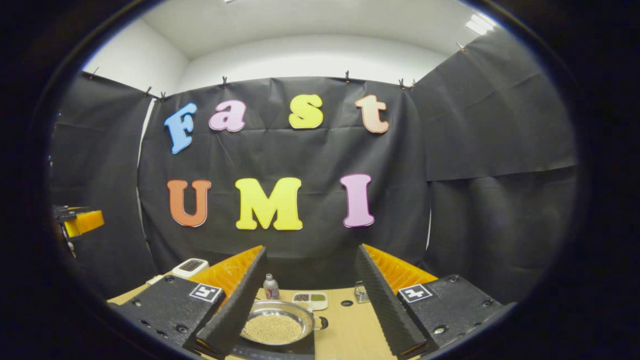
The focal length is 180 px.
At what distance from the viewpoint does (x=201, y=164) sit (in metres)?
0.883

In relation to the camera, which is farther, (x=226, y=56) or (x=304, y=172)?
(x=226, y=56)

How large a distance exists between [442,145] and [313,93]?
866 millimetres

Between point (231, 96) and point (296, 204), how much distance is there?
90.8 centimetres

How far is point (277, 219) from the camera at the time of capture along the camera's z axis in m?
0.897

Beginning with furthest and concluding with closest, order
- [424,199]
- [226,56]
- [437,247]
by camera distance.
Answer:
[226,56] → [424,199] → [437,247]

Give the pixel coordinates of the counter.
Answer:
(351, 331)

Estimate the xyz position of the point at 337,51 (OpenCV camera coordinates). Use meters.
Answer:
(0.192, -1.397, 1.298)

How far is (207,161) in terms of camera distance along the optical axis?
35.06 inches

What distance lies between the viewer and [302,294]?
713mm

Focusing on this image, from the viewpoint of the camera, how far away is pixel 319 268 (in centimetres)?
85.6

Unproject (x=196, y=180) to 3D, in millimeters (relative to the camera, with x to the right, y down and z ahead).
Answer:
(-713, 2, 864)

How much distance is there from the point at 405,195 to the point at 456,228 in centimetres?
36.4

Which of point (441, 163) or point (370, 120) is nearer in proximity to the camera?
point (441, 163)

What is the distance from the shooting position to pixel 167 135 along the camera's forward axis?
2.881 ft

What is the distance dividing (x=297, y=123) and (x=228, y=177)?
1.718ft

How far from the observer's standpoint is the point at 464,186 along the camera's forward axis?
0.654 m

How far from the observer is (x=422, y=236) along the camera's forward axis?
2.814 ft
